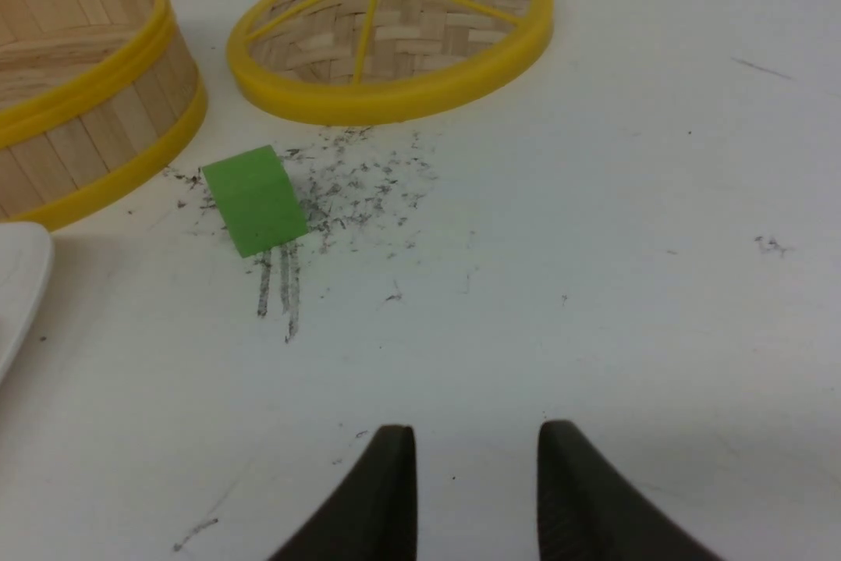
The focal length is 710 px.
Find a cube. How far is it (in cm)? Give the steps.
Location: (255, 200)
Opposite edges: (235, 156), (278, 246)
Apparent span = sqrt((278 - 235)^2 + (246 - 156)^2) = 100 px
Real span: about 4.7 cm
Distance = focal length * real span / apparent span = 710 * 4.7 / 100 = 33.4 cm
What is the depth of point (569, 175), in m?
0.352
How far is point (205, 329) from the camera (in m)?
0.308
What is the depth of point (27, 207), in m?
0.367
